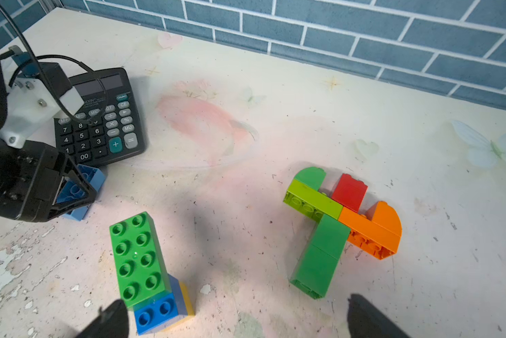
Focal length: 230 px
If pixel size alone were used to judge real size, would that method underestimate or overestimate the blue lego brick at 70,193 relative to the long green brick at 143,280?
underestimate
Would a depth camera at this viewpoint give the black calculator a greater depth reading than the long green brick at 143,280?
yes
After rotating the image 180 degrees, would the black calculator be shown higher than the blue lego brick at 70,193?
no
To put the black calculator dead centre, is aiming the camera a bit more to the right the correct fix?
no
